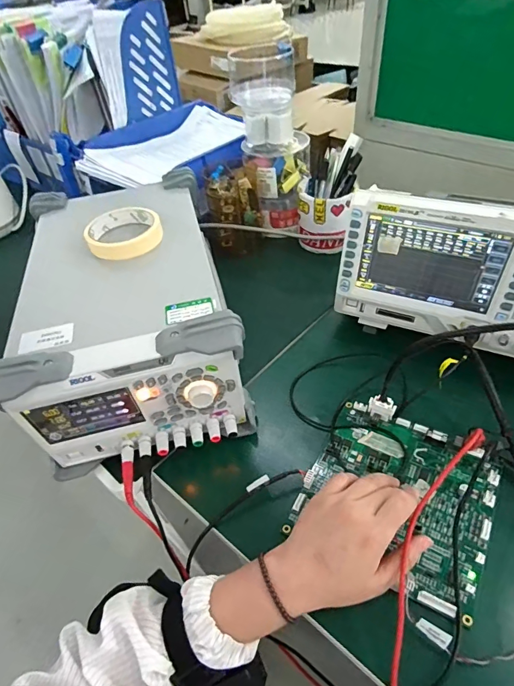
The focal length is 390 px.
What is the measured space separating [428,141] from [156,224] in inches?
44.40

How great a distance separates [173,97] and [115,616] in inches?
39.09

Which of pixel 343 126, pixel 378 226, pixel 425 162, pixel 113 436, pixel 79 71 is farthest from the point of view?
pixel 343 126

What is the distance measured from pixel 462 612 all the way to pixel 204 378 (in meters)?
0.309

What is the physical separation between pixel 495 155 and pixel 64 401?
4.339 feet

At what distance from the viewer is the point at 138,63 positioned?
855mm

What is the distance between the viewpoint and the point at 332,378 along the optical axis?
0.503 meters

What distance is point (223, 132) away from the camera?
3.060 ft

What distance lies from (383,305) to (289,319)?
0.142 metres

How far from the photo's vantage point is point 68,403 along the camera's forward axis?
1.246ft

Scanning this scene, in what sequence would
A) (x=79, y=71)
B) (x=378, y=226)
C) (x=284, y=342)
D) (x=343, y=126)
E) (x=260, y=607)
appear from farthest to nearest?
1. (x=343, y=126)
2. (x=79, y=71)
3. (x=284, y=342)
4. (x=378, y=226)
5. (x=260, y=607)

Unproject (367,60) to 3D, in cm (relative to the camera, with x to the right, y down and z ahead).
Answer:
(33.2, -82.9, 126.5)

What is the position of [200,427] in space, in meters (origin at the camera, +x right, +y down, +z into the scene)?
(-0.063, 0.097, 0.436)

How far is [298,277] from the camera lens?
0.733 meters

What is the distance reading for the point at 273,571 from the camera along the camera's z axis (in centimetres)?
31.0

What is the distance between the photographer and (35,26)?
82.6 cm

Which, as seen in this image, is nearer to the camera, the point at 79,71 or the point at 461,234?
the point at 461,234

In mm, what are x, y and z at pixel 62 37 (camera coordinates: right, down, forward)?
(-348, -543, 789)

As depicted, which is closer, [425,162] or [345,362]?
[345,362]

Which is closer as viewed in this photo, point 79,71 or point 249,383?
point 249,383

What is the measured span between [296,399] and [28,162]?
0.986 metres

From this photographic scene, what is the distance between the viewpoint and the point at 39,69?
32.71 inches

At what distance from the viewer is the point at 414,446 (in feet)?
1.392
